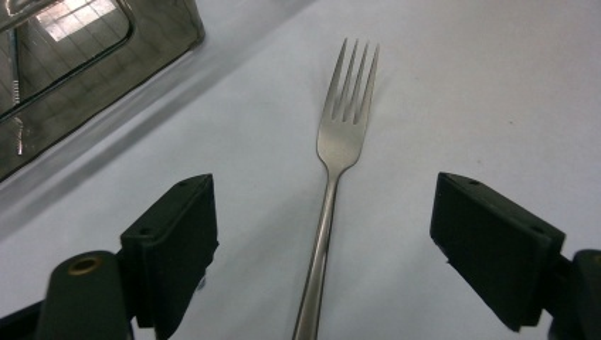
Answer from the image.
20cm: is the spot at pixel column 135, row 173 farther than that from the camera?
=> Nope.
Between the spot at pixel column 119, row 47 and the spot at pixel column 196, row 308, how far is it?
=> Approx. 12.2cm.
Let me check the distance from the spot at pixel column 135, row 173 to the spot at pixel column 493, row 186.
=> Approx. 18.2cm.
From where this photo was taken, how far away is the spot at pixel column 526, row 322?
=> Approx. 6.8cm.
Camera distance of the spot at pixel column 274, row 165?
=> Approx. 15.6cm.
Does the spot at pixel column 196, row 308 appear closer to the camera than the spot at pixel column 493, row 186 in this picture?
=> Yep.
